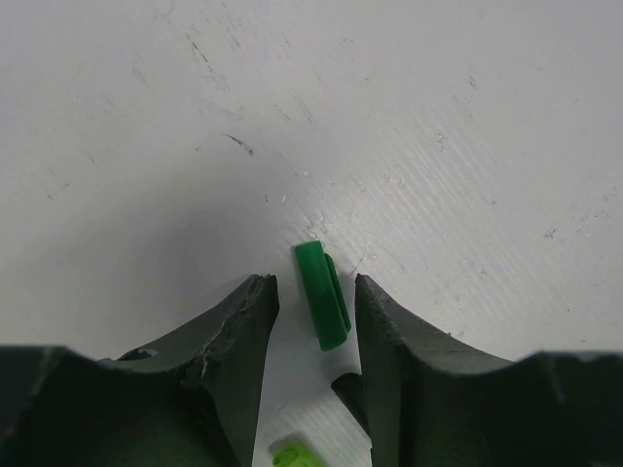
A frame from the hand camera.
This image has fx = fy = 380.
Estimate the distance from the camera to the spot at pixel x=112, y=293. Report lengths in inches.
5.6 inches
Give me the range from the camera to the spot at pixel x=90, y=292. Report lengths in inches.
5.5 inches
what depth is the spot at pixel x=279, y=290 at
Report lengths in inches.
5.9 inches
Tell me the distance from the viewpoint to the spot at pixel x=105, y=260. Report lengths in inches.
5.6 inches
